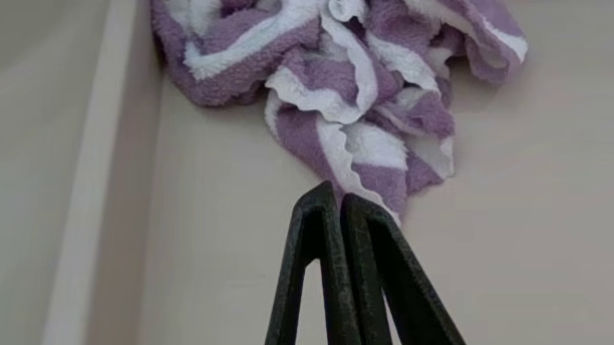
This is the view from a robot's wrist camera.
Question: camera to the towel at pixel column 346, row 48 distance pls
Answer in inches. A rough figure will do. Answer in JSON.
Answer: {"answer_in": 14}

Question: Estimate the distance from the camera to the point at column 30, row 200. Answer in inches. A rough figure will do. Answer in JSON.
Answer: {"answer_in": 15}

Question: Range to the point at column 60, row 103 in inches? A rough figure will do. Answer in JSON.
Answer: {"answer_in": 16}

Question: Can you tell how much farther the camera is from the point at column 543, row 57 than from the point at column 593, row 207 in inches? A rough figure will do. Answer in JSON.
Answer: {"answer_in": 3}

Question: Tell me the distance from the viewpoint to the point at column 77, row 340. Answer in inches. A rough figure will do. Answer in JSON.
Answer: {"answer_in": 9}

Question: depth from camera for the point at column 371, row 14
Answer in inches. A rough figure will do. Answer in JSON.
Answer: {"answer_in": 14}

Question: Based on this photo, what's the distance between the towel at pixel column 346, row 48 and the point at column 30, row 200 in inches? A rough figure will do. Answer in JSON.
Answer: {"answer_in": 8}

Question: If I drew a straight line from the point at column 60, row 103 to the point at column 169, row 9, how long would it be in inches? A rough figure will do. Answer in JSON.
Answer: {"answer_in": 4}

